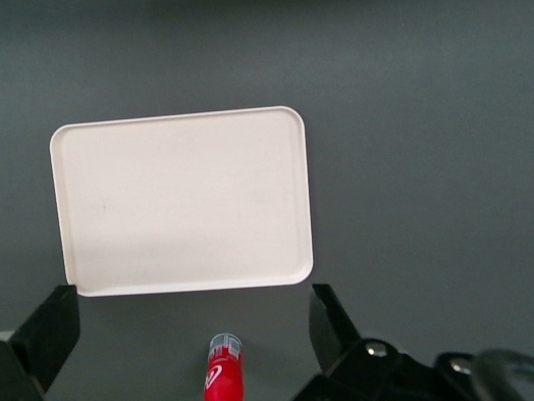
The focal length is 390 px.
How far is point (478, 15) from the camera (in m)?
0.558
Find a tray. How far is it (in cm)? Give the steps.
Position in the image: (180, 201)
Endpoints: (58, 214), (309, 193)
Size in pixels = √((309 − 58)² + (214 − 193)²) = 252 px
Physical size ≈ 38.6 cm
Distance from the camera = focal length × physical size / size in pixels = 390 × 38.6 / 252 = 59.7 cm
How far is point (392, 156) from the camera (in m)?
0.581
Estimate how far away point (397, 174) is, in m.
0.583
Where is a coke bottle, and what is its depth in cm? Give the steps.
Position in the image: (223, 376)
Endpoints: (207, 367), (243, 367)
Size in pixels = 243 − 207 = 36 px
Physical size ≈ 5.1 cm
Distance from the camera = focal length × physical size / size in pixels = 390 × 5.1 / 36 = 55.2 cm
